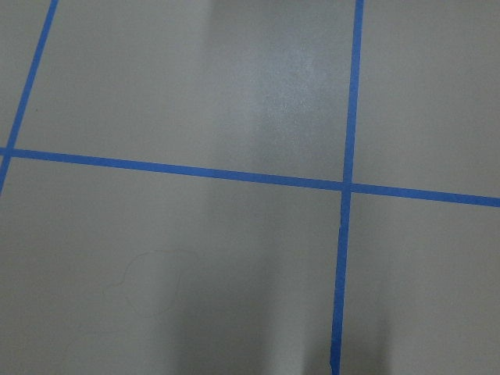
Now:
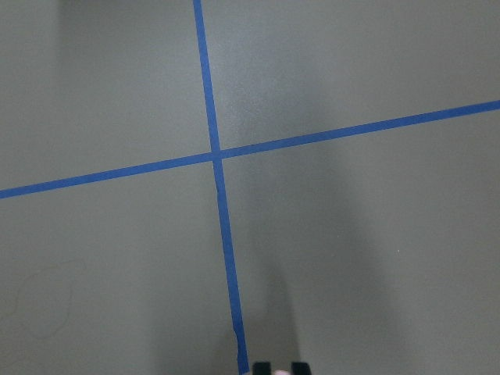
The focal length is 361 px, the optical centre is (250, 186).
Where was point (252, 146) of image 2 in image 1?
[384, 188]
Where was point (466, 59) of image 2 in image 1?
out of view
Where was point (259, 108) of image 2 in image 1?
[399, 152]
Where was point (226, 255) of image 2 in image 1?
[336, 289]
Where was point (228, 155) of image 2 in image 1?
[358, 189]
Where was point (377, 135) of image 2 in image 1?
out of view
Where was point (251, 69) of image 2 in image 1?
[400, 108]
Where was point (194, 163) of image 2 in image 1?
[323, 189]
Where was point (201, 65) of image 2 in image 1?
[350, 89]
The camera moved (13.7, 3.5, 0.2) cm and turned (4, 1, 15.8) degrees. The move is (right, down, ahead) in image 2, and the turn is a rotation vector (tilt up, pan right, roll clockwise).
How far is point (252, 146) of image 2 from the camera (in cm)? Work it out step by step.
Same point in image 1: (384, 188)
Lens distortion: small
Without the rotation = (384, 188) rotated by (-4, -1, -15.8) degrees = (376, 177)
Parallax in x = 376 - 252 = 124 px
Pixels from centre = 376 - 250 = 126 px
Depth = (focal length · move right - pixels from centre · move ahead) / parallax = (361 · 13.7 - 126 · 0.2) / 124 = (4945.7 - 25.2) / 124 = 4920.5 / 124 = 39.7 cm
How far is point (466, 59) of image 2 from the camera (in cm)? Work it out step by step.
Same point in image 1: out of view, so can't triangulate
Estimated depth ≈ 40.1 cm
